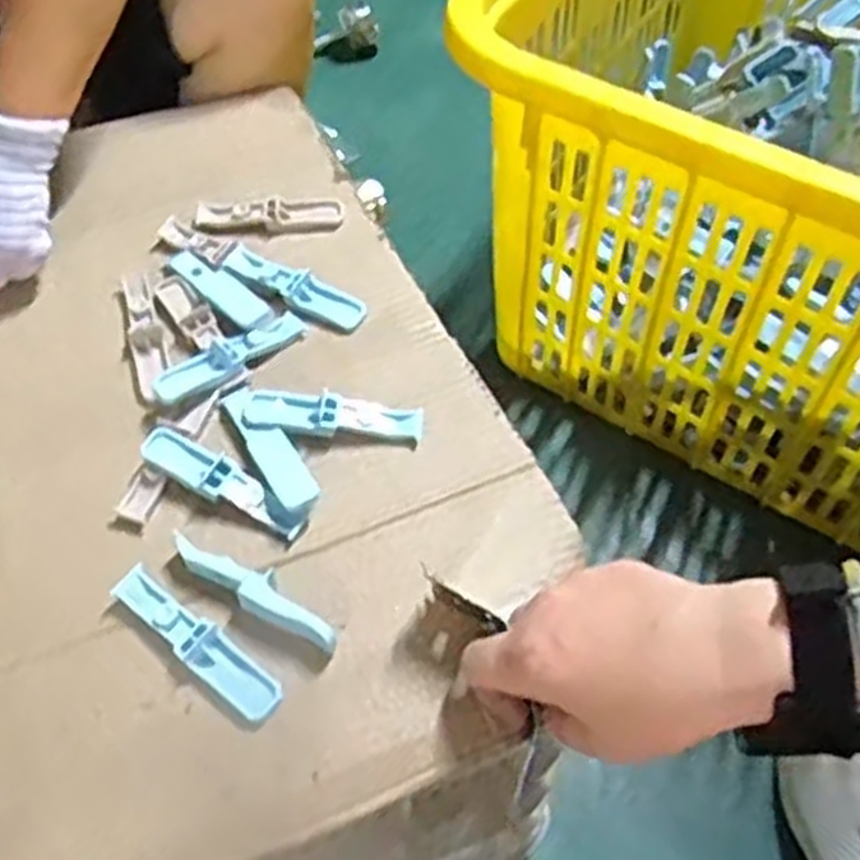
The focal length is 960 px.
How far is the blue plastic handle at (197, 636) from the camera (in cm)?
45.9
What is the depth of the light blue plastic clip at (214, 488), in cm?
51.5
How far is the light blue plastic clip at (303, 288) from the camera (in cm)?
60.5
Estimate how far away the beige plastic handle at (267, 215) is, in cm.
64.9
